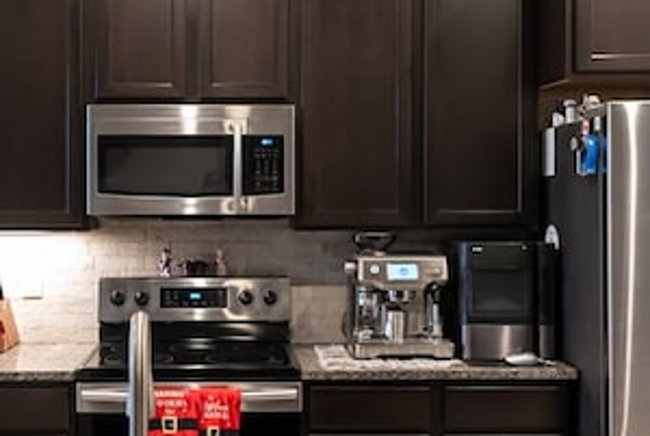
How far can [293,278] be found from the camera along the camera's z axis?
3.81 meters

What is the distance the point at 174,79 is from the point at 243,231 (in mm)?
696

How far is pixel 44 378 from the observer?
3087mm

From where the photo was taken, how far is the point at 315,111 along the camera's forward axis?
138 inches

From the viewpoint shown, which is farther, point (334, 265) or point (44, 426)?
point (334, 265)

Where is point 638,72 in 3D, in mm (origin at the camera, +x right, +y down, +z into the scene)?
(1050, -493, 3346)

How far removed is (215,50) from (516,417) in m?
1.65

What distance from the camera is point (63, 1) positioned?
11.1ft

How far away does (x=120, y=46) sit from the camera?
3.41 metres

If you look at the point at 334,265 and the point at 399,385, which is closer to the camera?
the point at 399,385

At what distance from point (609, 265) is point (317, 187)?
1048mm

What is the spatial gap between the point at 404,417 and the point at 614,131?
1.14 metres

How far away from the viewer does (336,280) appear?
3.83 m

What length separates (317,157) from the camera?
3518 millimetres

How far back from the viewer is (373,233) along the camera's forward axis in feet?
12.0

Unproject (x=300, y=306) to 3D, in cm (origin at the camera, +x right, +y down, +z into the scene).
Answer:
(-10, 35, 380)

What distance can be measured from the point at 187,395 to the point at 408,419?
754 mm

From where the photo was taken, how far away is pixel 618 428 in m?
3.06

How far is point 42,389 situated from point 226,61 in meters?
1.33

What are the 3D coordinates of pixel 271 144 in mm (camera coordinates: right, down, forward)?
(-193, -265, 3424)
